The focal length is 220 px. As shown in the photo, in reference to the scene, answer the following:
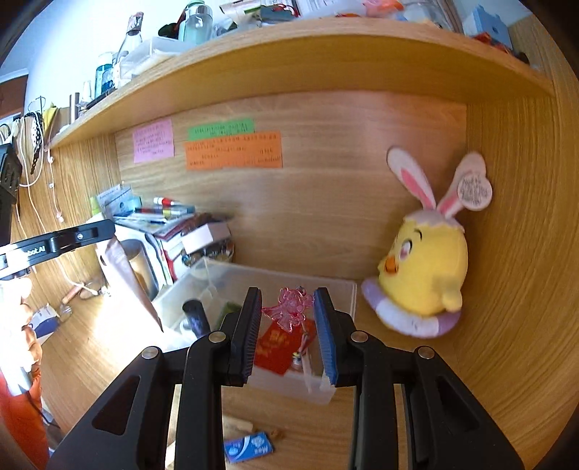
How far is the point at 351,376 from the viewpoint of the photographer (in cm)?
6.4

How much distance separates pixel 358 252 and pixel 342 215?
0.257ft

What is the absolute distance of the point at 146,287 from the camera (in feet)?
1.143

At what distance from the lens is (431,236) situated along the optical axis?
237 mm

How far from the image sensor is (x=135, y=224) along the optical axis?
0.363m

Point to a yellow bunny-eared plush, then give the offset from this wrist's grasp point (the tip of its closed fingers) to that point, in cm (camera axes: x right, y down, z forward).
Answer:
[423,275], offset (16.6, 0.7, 10.2)

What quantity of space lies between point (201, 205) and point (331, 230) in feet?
0.903

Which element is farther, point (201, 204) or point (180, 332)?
point (201, 204)

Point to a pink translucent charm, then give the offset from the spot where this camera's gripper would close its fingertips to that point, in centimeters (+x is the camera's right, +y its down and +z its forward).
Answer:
(291,307), offset (0.2, 0.4, 0.1)

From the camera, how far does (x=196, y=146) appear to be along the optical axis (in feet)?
1.295

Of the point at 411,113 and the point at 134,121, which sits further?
the point at 134,121

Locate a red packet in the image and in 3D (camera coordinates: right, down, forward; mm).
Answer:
(279, 347), at (-8, 120, 229)

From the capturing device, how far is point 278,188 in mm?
394

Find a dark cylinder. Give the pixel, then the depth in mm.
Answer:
[195, 315], 238 mm

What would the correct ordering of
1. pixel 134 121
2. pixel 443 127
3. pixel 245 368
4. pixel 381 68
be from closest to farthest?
pixel 245 368 → pixel 381 68 → pixel 443 127 → pixel 134 121

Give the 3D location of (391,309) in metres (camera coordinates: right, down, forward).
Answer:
(0.131, 0.086, 0.246)

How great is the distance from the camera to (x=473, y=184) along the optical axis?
213 millimetres

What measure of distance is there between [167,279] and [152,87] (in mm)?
372

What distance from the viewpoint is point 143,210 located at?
0.430 metres

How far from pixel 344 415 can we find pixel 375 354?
0.690 ft

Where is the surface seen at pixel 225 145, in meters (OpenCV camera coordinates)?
(-0.113, -0.175, 0.380)
